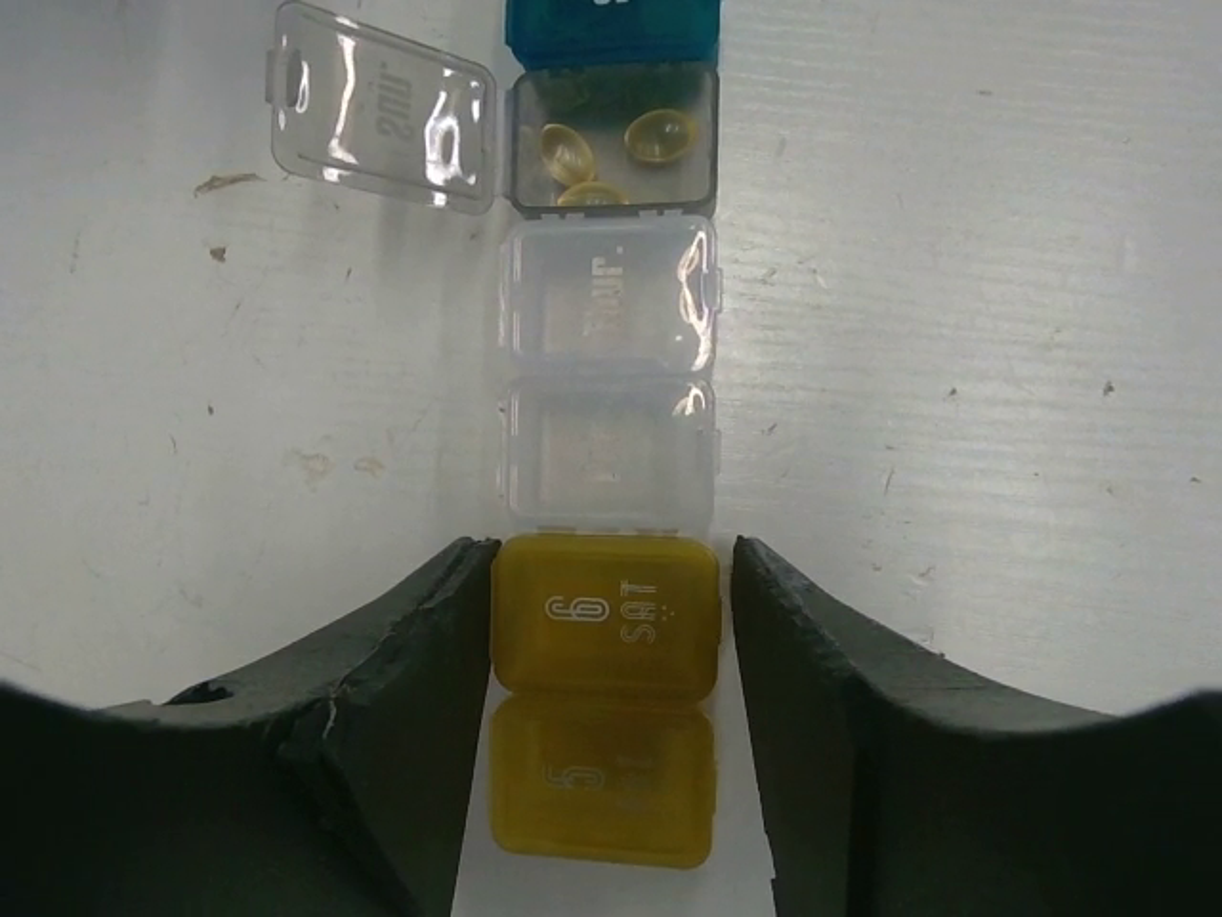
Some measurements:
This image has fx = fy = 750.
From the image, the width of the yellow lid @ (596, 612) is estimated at 2.7 centimeters.
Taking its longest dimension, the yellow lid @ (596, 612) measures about 4.0 centimeters.
